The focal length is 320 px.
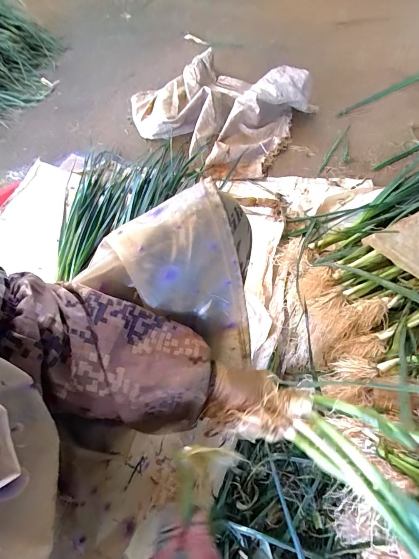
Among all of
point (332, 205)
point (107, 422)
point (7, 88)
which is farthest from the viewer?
point (7, 88)

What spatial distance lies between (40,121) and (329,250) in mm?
1270

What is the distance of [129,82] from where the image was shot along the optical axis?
1.337 metres

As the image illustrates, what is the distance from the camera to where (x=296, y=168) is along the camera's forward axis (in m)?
0.982

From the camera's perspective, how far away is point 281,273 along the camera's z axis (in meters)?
0.759

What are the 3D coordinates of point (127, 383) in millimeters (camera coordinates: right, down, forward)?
(-79, 101, 305)

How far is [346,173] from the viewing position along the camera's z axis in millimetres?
928

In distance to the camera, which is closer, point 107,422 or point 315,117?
point 107,422

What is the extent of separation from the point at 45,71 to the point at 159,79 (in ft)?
1.764

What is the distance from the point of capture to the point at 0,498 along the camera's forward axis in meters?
0.220

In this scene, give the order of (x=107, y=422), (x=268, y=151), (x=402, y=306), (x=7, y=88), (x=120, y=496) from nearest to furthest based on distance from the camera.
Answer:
(x=107, y=422), (x=120, y=496), (x=402, y=306), (x=268, y=151), (x=7, y=88)

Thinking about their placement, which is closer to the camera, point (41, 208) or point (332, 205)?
point (332, 205)

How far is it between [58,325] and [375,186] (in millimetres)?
878

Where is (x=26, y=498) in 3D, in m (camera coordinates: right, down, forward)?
(-0.133, 0.159, 0.229)

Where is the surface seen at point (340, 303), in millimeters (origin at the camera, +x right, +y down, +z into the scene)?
(235, 43, 566)

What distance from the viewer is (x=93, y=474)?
33.3 cm

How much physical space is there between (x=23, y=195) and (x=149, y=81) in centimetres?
81.6

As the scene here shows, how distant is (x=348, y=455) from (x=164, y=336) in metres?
0.239

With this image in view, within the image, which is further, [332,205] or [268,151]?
[268,151]

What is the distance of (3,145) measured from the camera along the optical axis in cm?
124.7

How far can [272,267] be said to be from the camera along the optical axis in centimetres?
75.7

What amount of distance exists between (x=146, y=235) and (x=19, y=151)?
1.163 meters

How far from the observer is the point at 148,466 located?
427mm
